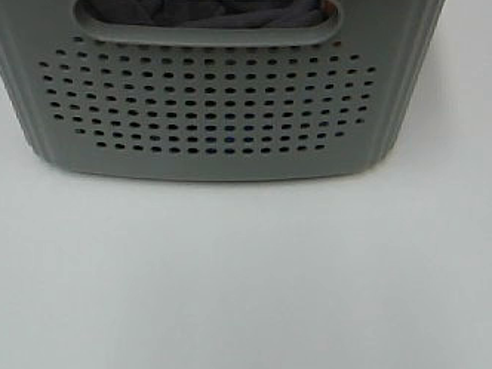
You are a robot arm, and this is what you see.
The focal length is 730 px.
With respect to the fingers, the grey basket at <113, 100> is located on the left.
The approach depth from the fingertips to the grey basket at <113, 100> is about 0.257 m.
